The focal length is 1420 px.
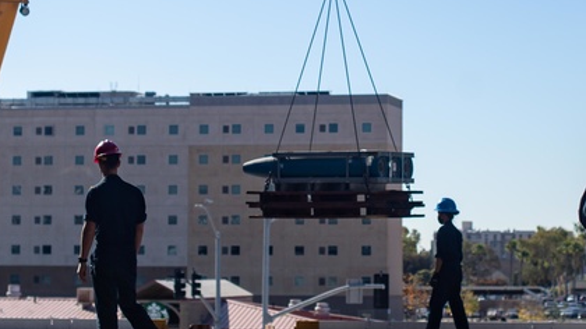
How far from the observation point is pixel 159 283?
67718mm

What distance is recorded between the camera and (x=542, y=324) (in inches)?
893

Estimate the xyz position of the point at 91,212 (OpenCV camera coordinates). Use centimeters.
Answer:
(-187, 45, 1332)

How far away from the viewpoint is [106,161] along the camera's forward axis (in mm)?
13530

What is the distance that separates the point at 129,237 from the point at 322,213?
5972 millimetres

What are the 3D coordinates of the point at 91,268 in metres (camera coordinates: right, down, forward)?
(-1.90, 0.98, 13.52)

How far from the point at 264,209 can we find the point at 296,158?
1.29 m

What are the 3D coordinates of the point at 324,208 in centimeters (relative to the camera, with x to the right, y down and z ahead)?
(42, 59, 1915)

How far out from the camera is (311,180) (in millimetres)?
20200

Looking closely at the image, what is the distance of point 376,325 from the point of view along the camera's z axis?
2319 cm

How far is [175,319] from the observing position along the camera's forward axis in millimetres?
52570

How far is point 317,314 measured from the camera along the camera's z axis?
53405 millimetres

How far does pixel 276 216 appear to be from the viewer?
1995cm

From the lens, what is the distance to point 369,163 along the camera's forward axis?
19.9 m
